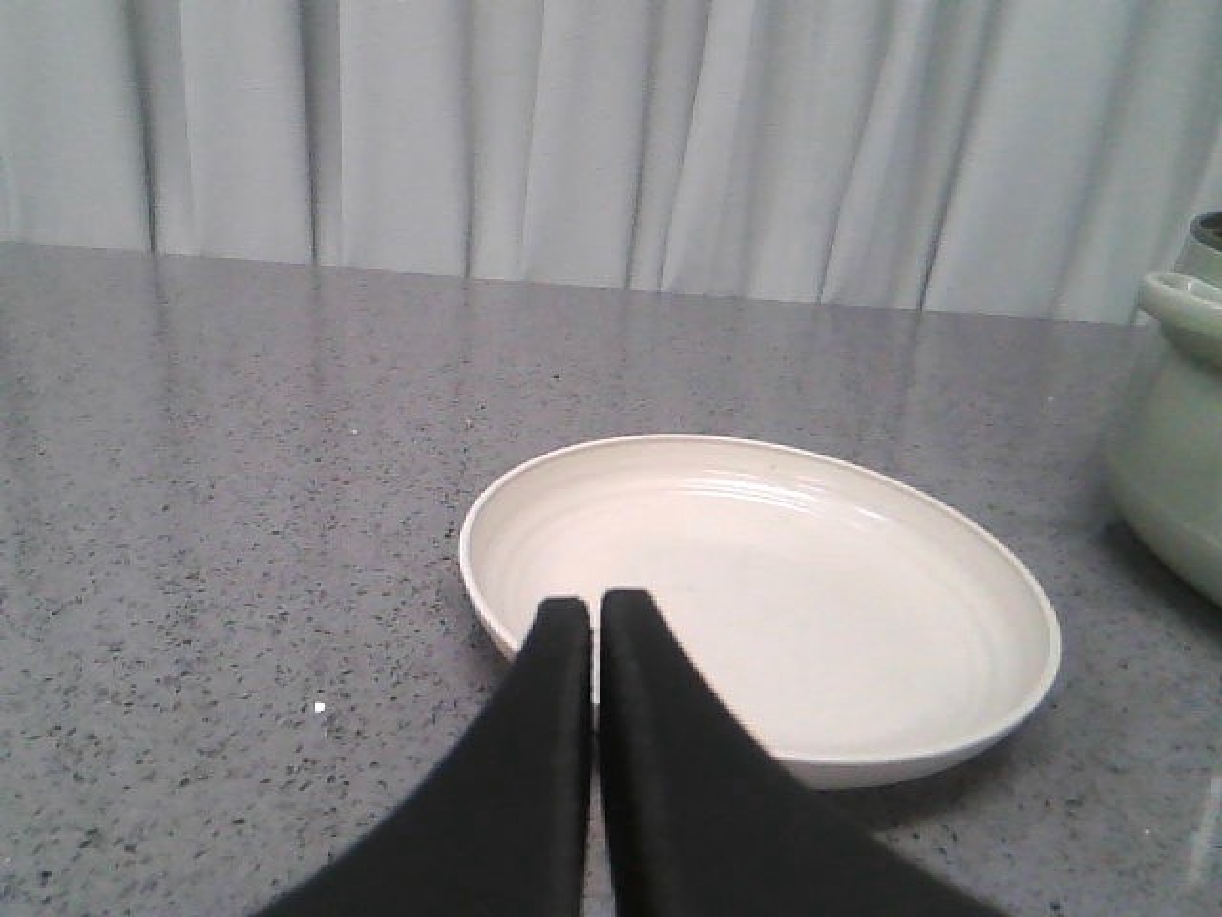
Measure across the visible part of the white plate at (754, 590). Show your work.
Physical span ≈ 19.3 cm
Opposite edges: (498, 481), (1032, 708)
Span in pixels = sqrt((1032 - 498)^2 + (708 - 481)^2) = 580 px
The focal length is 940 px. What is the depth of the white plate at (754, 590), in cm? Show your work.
Distance = focal length * physical span / span in pixels = 940 * 19.3 / 580 = 31.3 cm
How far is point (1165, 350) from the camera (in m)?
0.37
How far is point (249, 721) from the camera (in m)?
0.27
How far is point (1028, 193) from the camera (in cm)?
73.9
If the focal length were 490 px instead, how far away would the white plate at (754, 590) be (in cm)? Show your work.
Distance = focal length * physical span / span in pixels = 490 * 19.3 / 580 = 16.3 cm
